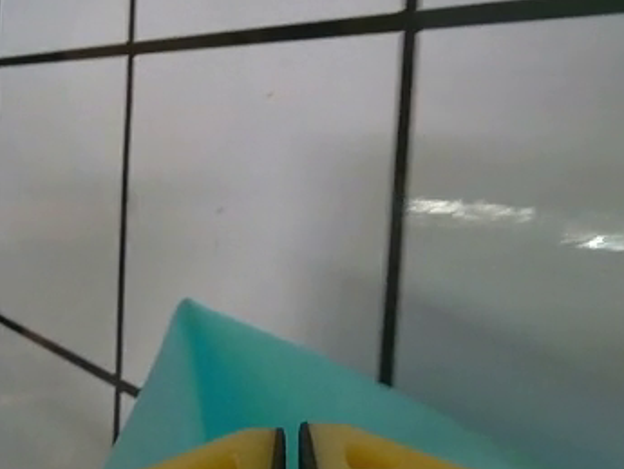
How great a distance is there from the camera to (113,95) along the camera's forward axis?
212 millimetres

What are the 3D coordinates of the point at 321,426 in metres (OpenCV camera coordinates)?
(0.001, 0.023, 0.089)

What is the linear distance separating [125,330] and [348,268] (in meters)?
0.091

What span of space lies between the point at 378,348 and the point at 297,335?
0.023 m

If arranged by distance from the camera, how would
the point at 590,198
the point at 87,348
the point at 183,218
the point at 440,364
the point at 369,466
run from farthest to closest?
the point at 87,348 → the point at 183,218 → the point at 440,364 → the point at 590,198 → the point at 369,466

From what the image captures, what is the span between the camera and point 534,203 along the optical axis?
0.121 m

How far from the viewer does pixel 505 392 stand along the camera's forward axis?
127 millimetres

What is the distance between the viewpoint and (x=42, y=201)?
0.812 feet

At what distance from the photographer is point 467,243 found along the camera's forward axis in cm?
13.1

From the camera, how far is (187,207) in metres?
0.189

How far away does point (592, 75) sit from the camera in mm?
113

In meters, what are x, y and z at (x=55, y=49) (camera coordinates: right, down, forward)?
(-0.088, -0.063, 0.237)

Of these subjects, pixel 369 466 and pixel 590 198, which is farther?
pixel 590 198

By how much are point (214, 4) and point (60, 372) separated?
5.47 inches

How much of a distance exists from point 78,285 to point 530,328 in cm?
15.7

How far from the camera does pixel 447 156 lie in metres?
0.132

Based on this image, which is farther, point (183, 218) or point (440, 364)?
point (183, 218)

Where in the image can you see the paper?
[225, 392]
